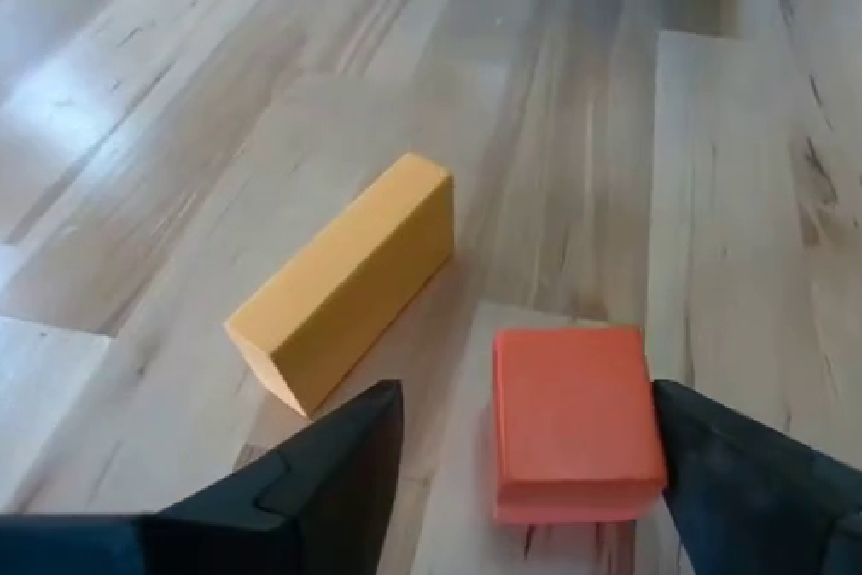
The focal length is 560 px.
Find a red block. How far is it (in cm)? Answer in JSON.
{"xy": [582, 470], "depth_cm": 9.3}
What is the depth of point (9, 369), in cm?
13.4
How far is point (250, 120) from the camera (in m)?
0.186
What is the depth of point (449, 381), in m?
0.134
